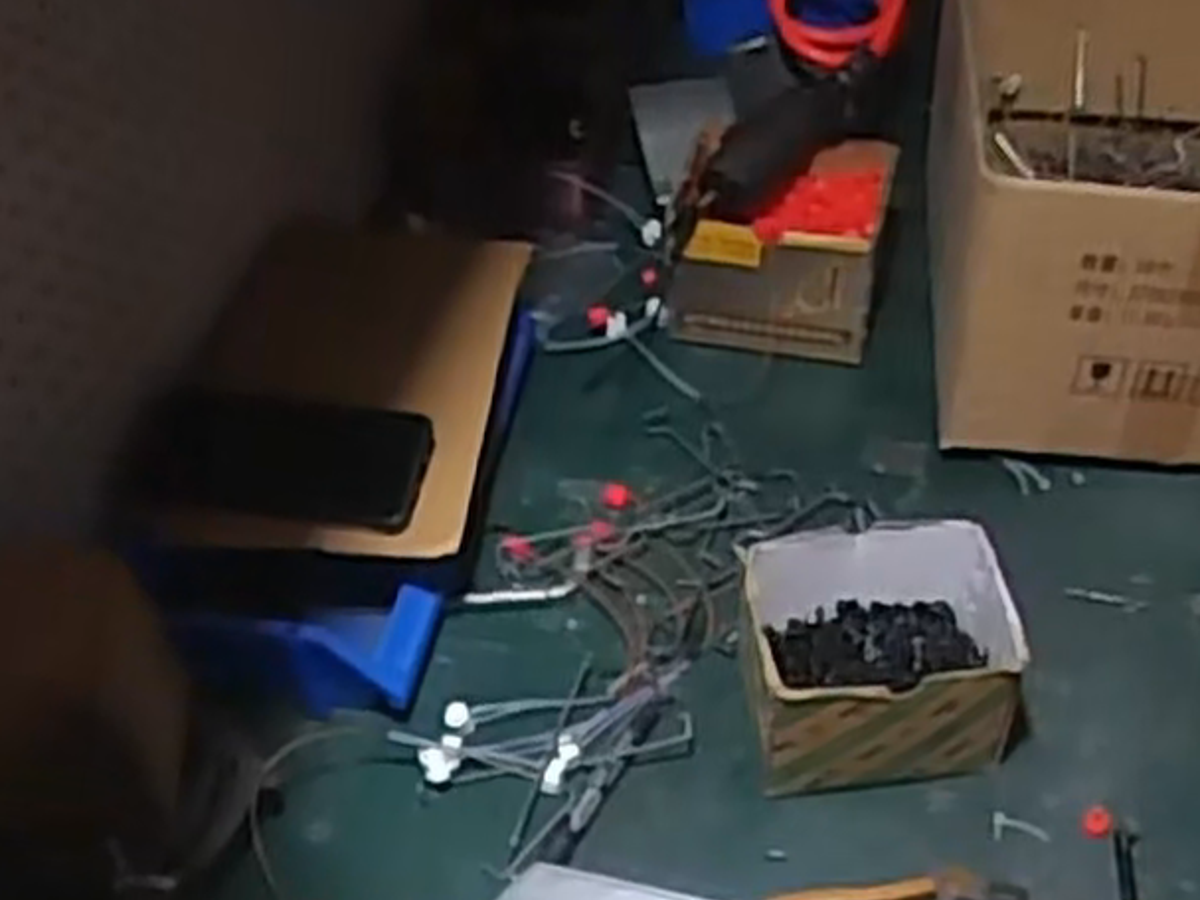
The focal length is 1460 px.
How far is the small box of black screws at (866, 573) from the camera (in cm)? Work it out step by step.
Edges: (741, 656), (1030, 656)
Real size ≈ 16.3 cm
Apparent size = 1030 − 741 = 289 px
Depth = focal length × real size / apparent size = 1460 × 16.3 / 289 = 82.3 cm
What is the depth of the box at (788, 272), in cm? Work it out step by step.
Edges: (671, 275), (875, 275)
Real size ≈ 15.0 cm
Apparent size = 875 − 671 = 204 px
Depth = focal length × real size / apparent size = 1460 × 15.0 / 204 = 107.4 cm
